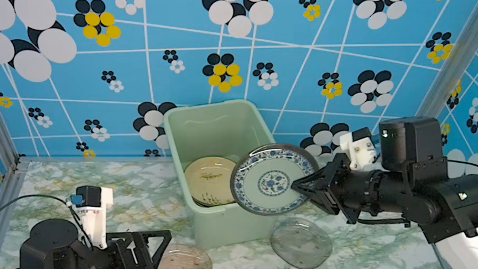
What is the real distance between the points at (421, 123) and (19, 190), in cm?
101.5
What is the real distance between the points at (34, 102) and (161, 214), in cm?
46.5
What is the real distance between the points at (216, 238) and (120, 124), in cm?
43.8
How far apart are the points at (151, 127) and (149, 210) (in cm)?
24.9
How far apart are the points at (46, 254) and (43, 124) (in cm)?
80.2
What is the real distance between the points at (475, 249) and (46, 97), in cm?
100.4
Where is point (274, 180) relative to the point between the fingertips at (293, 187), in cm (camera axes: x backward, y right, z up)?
-1.8, -2.8, 1.3
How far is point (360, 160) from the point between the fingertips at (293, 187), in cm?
11.3
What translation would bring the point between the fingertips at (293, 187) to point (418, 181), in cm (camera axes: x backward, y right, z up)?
18.9, 10.1, 0.4
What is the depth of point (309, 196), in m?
0.632
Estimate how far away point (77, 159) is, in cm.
124.9
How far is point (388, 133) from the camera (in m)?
0.522
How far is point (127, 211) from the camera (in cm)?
110.4
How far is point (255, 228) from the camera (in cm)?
102.4
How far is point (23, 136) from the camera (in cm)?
120.4
